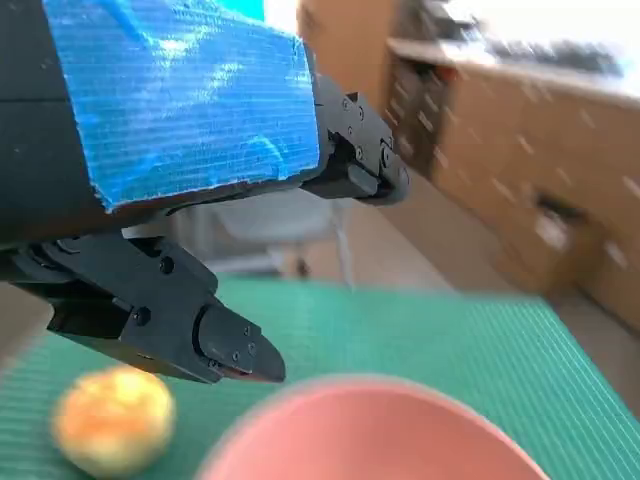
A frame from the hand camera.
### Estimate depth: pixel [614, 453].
In camera coordinates, pixel [614, 453] has a depth of 33 cm.

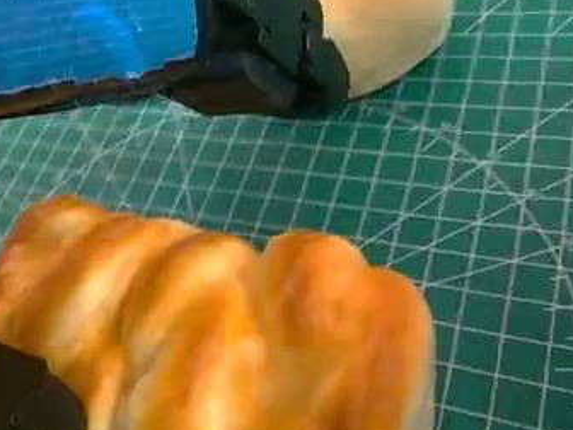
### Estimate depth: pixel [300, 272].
In camera coordinates, pixel [300, 272] has a depth of 13 cm.

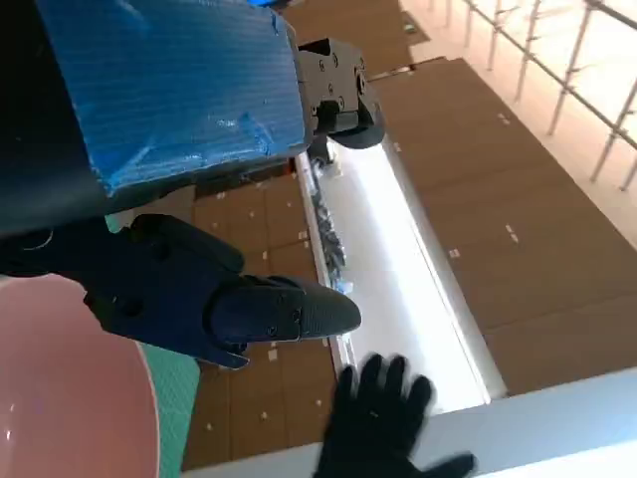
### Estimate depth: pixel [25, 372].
In camera coordinates, pixel [25, 372] has a depth of 28 cm.

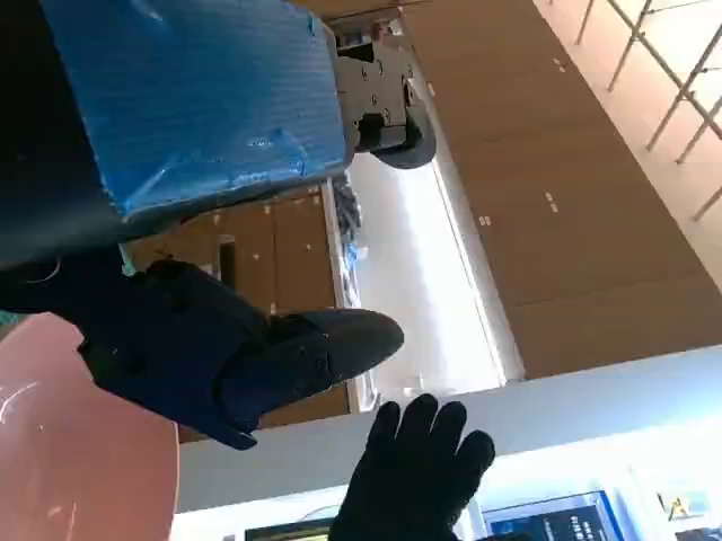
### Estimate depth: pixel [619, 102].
In camera coordinates, pixel [619, 102] has a depth of 274 cm.

